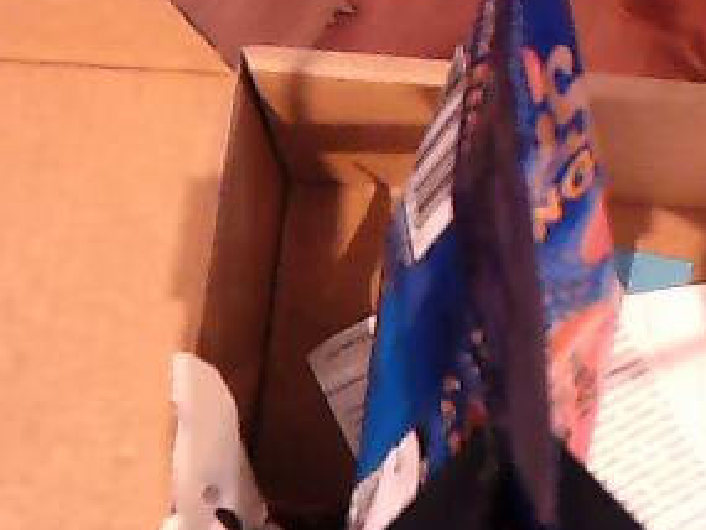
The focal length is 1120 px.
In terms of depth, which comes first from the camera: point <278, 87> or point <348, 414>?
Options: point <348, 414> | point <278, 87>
point <278, 87>
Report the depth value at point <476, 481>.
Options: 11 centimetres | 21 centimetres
11 centimetres
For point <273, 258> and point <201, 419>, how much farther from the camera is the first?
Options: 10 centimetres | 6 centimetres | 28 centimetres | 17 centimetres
6 centimetres
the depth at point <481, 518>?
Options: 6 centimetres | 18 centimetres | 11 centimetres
11 centimetres
